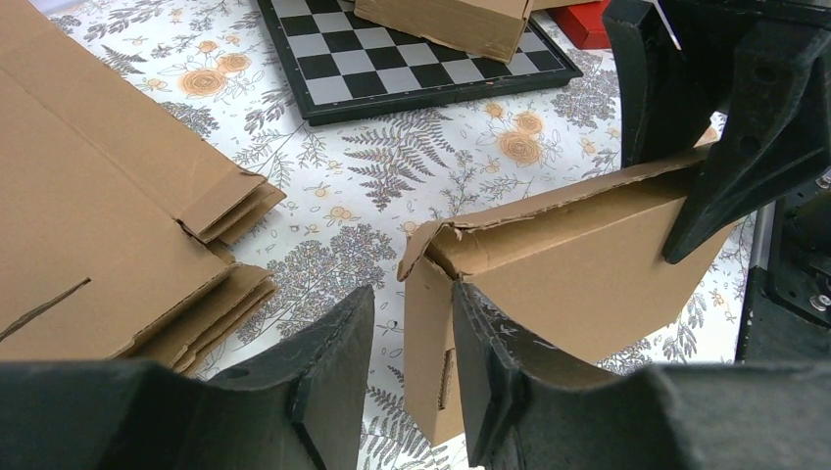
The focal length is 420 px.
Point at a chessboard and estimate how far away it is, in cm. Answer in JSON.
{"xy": [367, 70], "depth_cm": 41.6}
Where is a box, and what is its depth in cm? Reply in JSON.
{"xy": [558, 252], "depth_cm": 16.8}
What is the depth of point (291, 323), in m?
0.29
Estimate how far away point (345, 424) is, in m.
0.09
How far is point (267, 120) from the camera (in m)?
0.39
